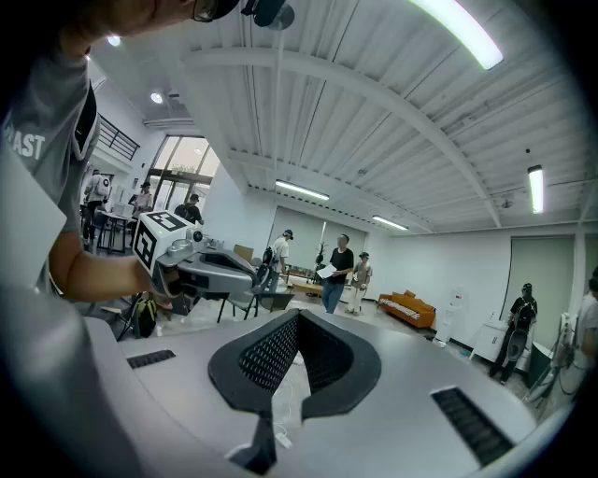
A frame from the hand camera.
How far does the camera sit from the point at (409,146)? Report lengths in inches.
53.1
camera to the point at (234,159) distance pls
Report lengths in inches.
96.7
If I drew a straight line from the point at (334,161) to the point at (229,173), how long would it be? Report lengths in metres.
2.321
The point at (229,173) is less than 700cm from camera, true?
yes
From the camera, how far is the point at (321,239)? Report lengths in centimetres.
488.9
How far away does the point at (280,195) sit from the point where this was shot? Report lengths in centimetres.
452.9
